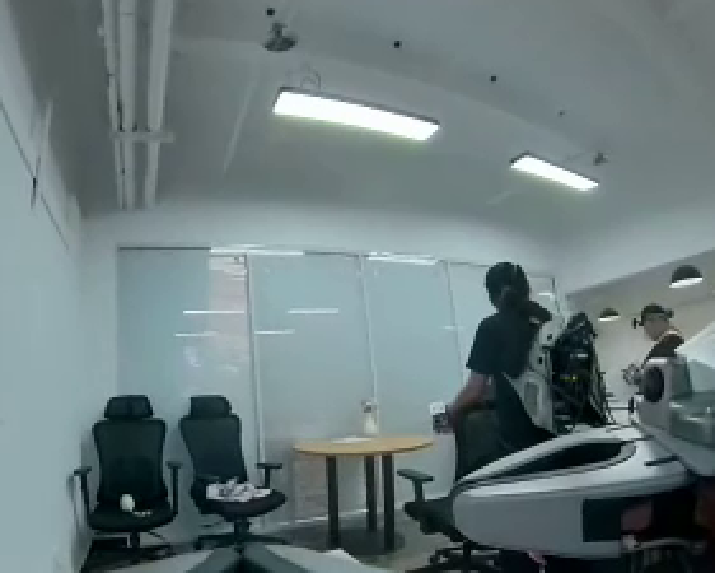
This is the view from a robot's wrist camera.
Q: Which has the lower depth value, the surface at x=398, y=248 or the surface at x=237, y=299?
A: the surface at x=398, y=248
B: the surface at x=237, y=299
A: B
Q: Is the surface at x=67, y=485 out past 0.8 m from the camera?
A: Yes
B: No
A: A
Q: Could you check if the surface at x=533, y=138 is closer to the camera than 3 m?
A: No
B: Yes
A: A
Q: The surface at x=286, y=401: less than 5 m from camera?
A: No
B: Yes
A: B
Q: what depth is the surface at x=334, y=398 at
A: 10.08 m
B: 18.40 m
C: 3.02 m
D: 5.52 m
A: C
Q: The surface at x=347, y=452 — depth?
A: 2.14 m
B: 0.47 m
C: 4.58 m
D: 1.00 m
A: A
